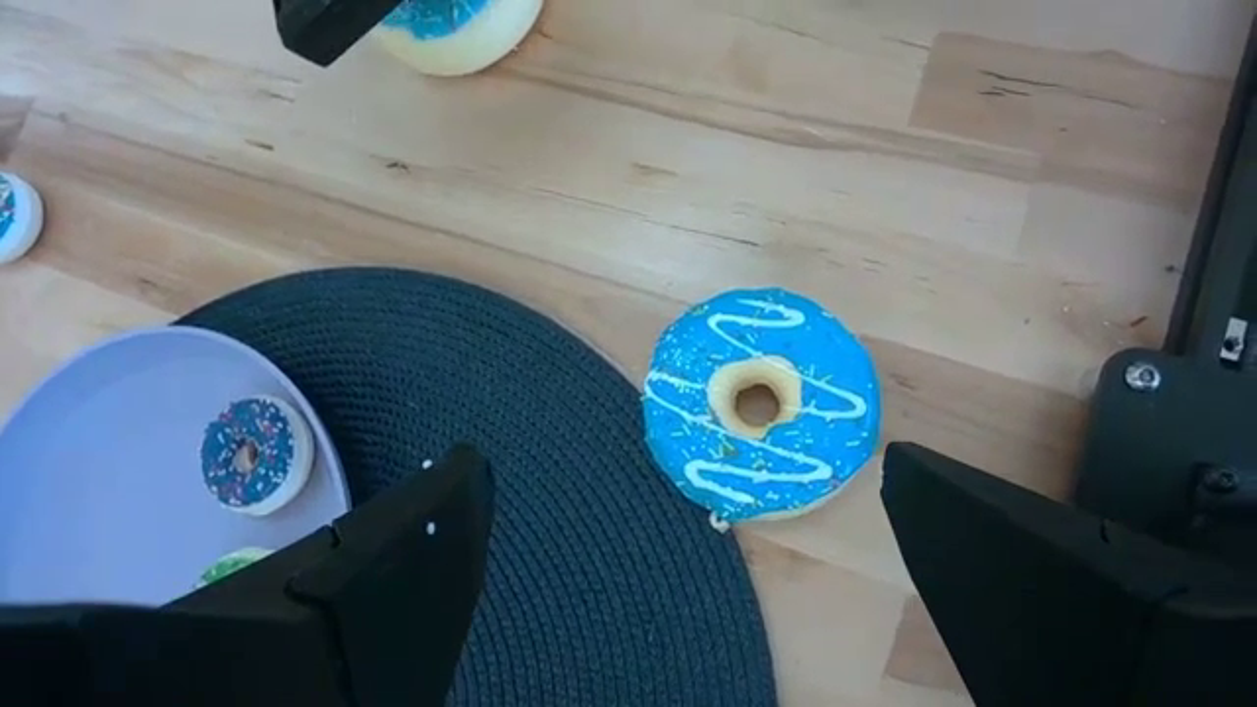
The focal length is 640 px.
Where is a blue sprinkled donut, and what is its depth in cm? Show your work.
Pixel: (260, 442)
Edges: (216, 496), (298, 414)
Size in pixels = sqrt((298 - 216)**2 + (496 - 414)**2) = 116 px
Physical size ~ 4.9 cm
Depth = focal length * physical size / size in pixels = 640 * 4.9 / 116 = 27.0 cm
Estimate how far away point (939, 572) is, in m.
0.090
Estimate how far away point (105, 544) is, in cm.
28.6
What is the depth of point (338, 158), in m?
0.305
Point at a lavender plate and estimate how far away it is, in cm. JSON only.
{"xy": [114, 523], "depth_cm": 28.7}
